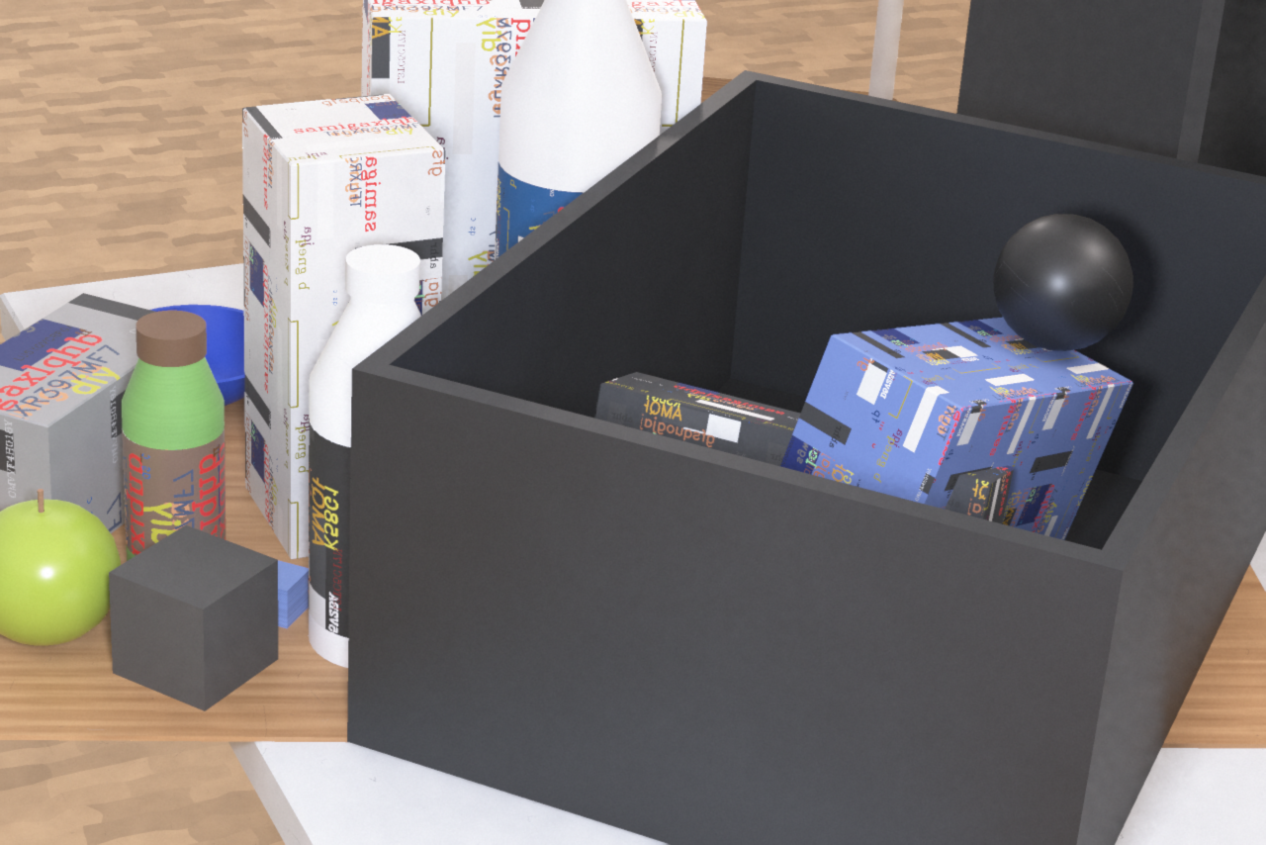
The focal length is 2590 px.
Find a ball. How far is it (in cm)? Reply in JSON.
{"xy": [1062, 282], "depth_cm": 113.2}
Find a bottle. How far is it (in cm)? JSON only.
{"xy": [172, 433], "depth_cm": 111.6}
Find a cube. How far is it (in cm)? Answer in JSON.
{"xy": [194, 616], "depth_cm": 105.4}
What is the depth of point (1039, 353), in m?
1.159
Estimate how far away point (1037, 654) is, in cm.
90.7
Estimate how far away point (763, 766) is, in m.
0.976
